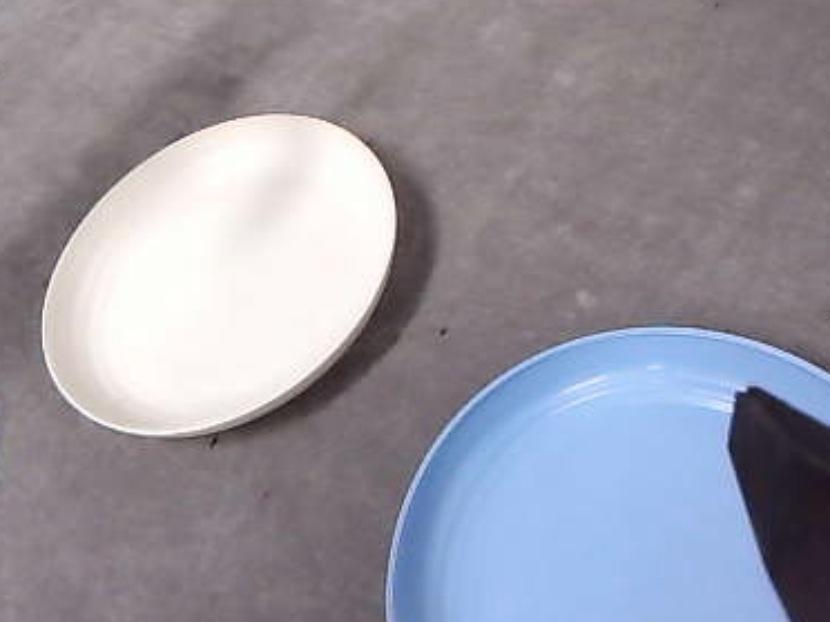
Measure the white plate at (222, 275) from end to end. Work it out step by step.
Actual size ≈ 19.9 cm
Edges: (82, 414), (358, 138)
Size in the image = √((358 - 82)² + (414 - 138)²) = 390 px
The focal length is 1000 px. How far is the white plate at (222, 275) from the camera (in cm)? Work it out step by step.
Depth = focal length · actual size / size in the image = 1000 · 19.9 / 390 = 51.0 cm
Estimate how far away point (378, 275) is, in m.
0.489
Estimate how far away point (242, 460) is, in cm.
47.0
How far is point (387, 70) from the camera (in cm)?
60.9
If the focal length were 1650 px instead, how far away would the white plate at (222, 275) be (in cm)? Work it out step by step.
Depth = focal length · actual size / size in the image = 1650 · 19.9 / 390 = 84.2 cm
